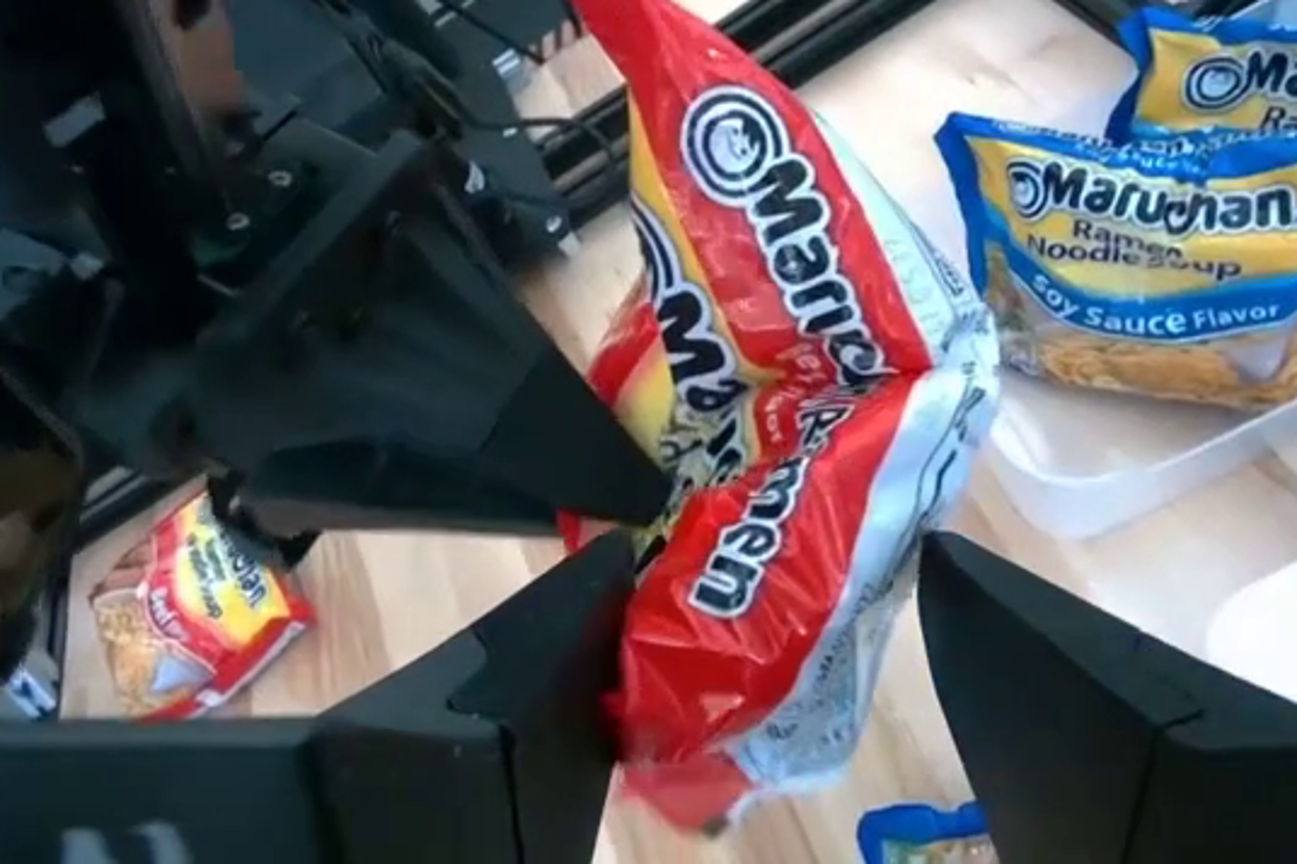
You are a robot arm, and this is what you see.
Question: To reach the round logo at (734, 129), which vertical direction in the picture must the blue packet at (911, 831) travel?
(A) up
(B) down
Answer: A

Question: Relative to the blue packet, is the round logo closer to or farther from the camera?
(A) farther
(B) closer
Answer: B

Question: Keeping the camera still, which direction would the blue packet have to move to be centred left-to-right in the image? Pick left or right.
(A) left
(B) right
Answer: A

